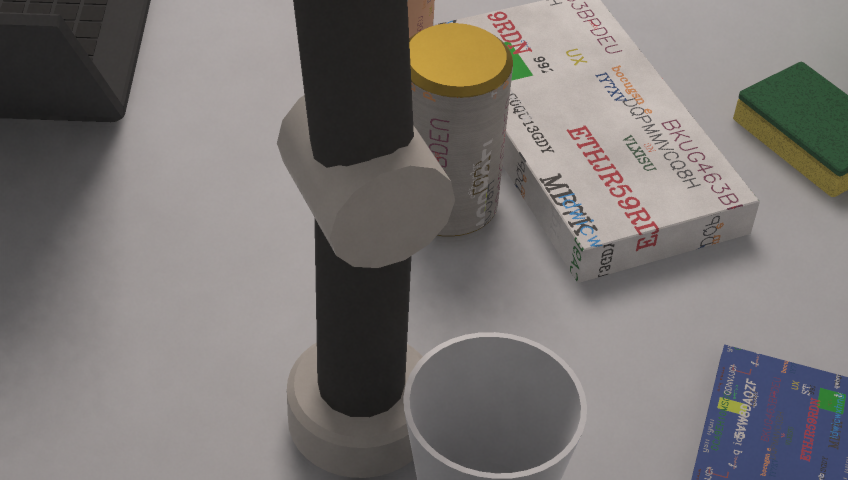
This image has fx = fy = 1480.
Between the surface at column 353, row 279 and the can at column 463, row 114, how far is it? Use centimeters. About 17.9 centimeters.
Which is at less depth: the sponge at column 801, row 123 or the surface at column 552, row 409? The surface at column 552, row 409.
quick q: the box at column 608, row 144 under 40 centimeters from the cam? No.
